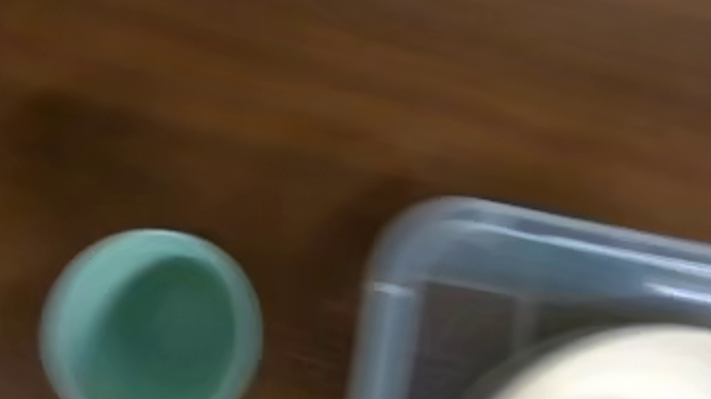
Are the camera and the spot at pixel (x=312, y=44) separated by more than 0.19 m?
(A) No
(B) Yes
B
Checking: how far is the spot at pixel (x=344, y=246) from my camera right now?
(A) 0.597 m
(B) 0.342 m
B
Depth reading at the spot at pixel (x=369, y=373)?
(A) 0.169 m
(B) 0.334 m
B
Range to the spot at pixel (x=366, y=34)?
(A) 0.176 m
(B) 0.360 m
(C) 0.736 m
B
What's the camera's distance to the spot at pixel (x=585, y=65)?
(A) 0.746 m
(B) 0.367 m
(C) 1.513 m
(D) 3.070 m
B
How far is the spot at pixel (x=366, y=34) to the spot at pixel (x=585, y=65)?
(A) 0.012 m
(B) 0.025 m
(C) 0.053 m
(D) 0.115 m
D
